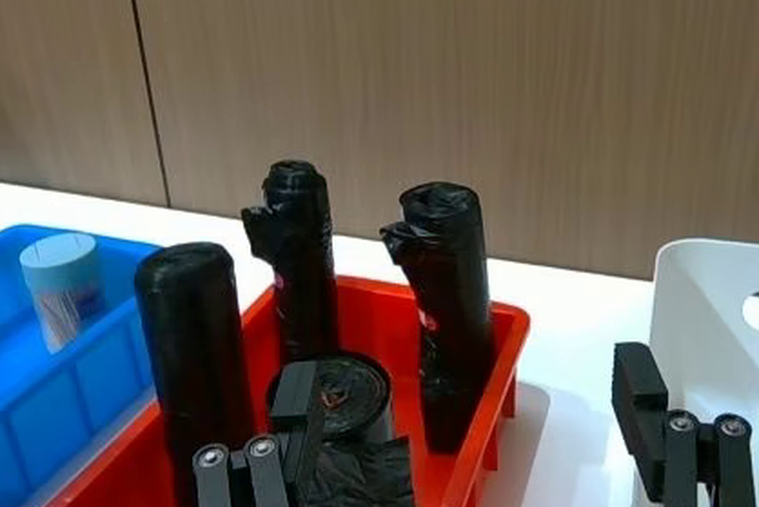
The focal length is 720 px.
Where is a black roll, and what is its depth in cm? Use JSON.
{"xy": [186, 284], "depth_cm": 32.5}
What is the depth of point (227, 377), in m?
0.348
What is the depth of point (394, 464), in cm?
23.1
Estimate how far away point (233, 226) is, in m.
0.725
